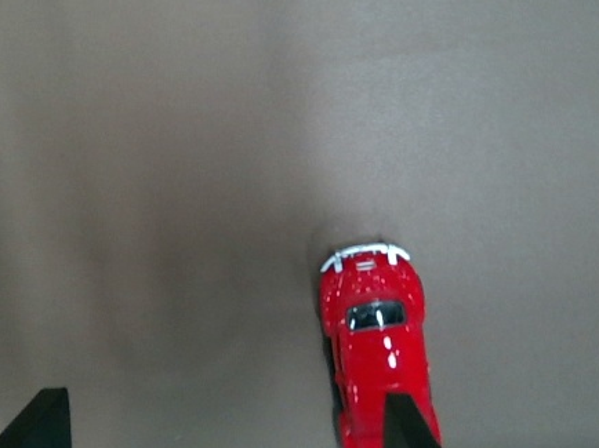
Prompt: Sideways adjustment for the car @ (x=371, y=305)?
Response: 5.5 cm right.

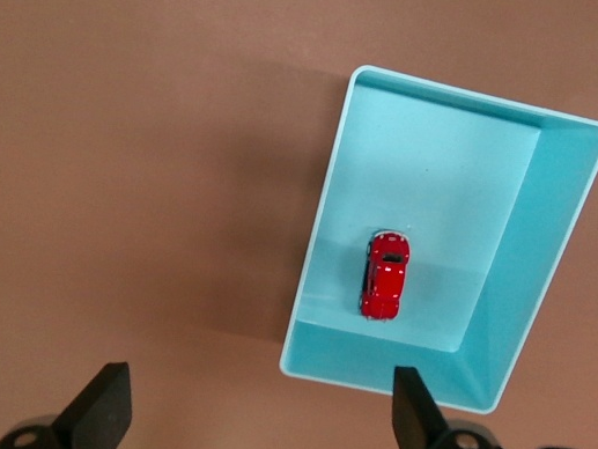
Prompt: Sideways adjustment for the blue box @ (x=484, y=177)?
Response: 22.8 cm right.

